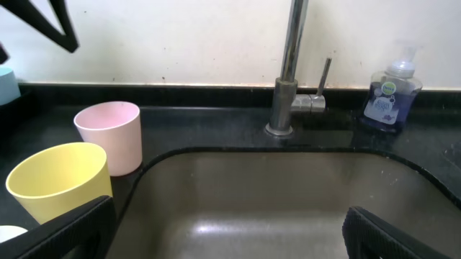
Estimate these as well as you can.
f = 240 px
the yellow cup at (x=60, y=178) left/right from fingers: 0.175 meters left
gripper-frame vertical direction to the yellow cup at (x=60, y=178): down
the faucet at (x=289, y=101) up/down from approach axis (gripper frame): 0.071 meters down
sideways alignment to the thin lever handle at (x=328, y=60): 0.155 meters right
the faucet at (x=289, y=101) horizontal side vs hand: right
